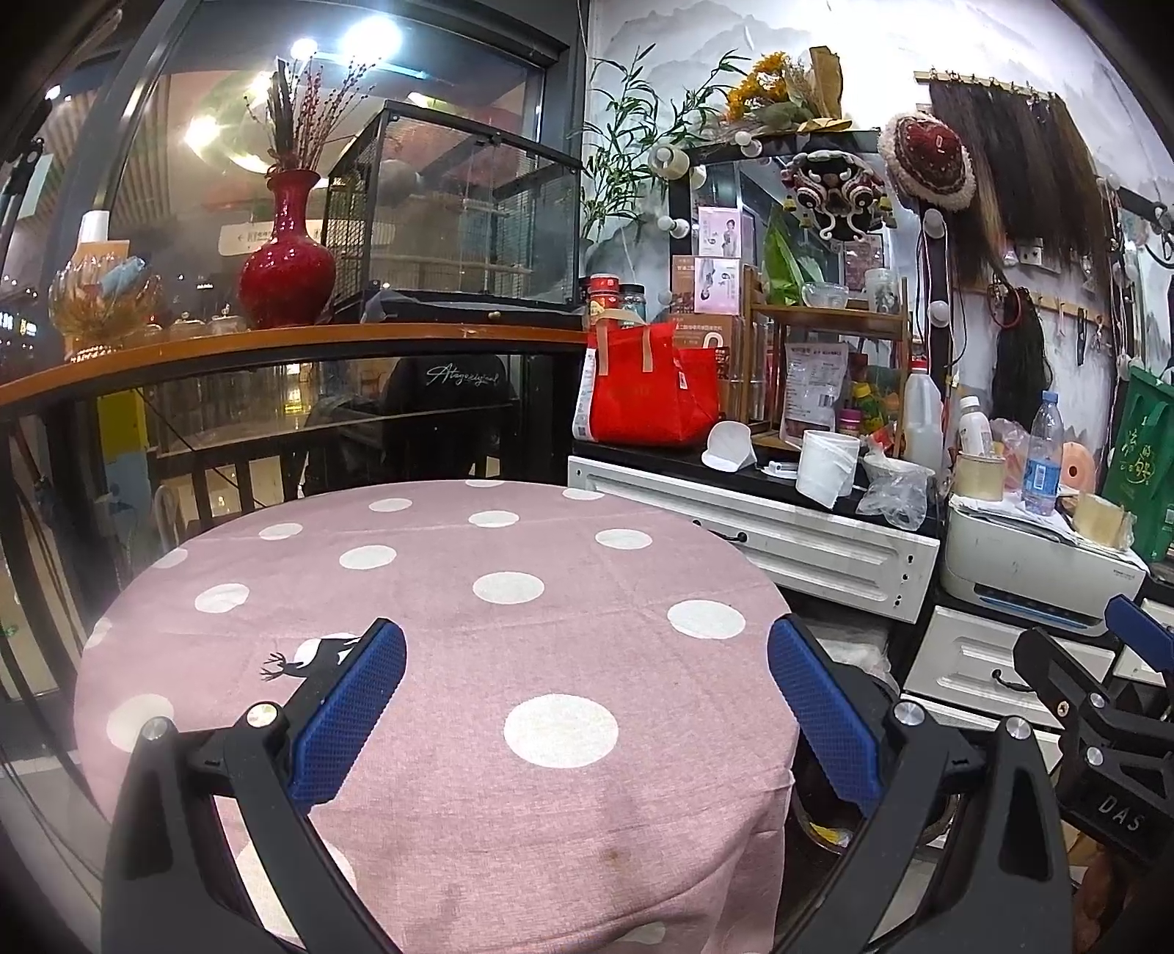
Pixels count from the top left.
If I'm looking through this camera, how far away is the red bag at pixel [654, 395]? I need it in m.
~0.899 meters
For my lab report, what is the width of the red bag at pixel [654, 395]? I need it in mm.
~276 millimeters
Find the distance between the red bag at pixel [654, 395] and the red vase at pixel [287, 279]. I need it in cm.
~81.6 centimeters
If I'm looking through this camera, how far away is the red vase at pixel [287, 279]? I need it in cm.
~69.6 centimeters
